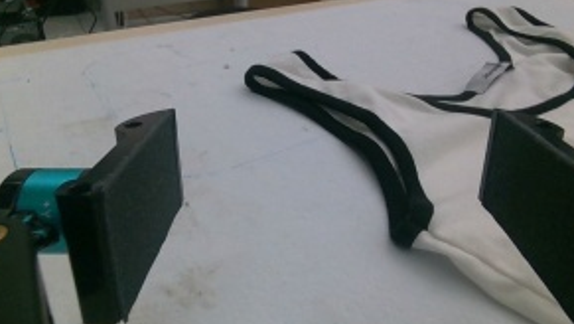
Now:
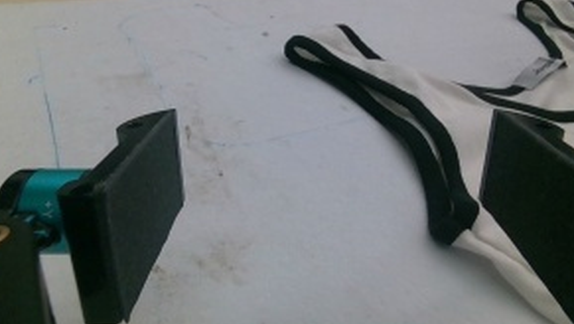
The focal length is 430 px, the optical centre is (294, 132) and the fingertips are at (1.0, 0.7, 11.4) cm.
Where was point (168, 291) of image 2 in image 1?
[138, 322]
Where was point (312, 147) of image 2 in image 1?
[275, 169]
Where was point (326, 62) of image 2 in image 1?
[285, 87]
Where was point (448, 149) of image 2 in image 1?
[405, 157]
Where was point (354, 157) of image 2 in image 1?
[315, 174]
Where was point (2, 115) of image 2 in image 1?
out of view
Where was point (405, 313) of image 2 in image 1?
[370, 317]
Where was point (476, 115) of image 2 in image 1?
[430, 123]
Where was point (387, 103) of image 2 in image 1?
[345, 120]
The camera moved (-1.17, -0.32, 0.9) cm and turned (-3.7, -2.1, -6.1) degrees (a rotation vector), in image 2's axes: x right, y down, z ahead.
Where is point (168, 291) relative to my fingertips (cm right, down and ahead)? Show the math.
In image 1: (138, 322)
Lens distortion: small
Without the rotation = (138, 322) rotated by (3.7, 2.1, 6.1) degrees = (142, 272)
Disparity in x = 142 - 168 = -26 px
Pixels from centre = 142 - 294 = -152 px
Depth = (focal length * move right - pixels from centre * move ahead) / disparity = (430 * (-1.17) - (-152) * 0.9) / (-26) = (-503.1 - (-136.8)) / (-26) = -366.3 / (-26) = 14.1 cm
Right of the camera = (x - centre x) * depth / focal length = (168 - 294) * 14.1 / 430 = -4.1 cm
Down from the camera = (y - centre y) * depth / focal length = (291 - 132) * 14.1 / 430 = 5.2 cm
Offset = (right, down, depth) - fingertips = (-4.1, 5.2, 14.1) - (1.0, 0.7, 11.4) = (-5.1, 4.5, 2.7) cm
Is that point where the fingertips would close? no
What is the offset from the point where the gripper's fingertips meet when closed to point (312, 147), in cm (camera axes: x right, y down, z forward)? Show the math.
In image 1: (275, 169)
Lens distortion: small
Without the rotation = (275, 169) rotated by (3.7, 2.1, 6.1) degrees = (288, 140)
Disparity in x = 288 - 312 = -24 px
Pixels from centre = 288 - 294 = -6 px
Depth = (focal length * move right - pixels from centre * move ahead) / disparity = (430 * (-1.17) - (-6) * 0.9) / (-24) = (-503.1 - (-5.4)) / (-24) = -497.7 / (-24) = 20.7 cm
Right of the camera = (x - centre x) * depth / focal length = (312 - 294) * 20.7 / 430 = 0.9 cm
Down from the camera = (y - centre y) * depth / focal length = (147 - 132) * 20.7 / 430 = 0.7 cm
Offset = (right, down, depth) - fingertips = (0.9, 0.7, 20.7) - (1.0, 0.7, 11.4) = (-0.1, 0.0, 9.3) cm
Is that point where the fingertips would close? no
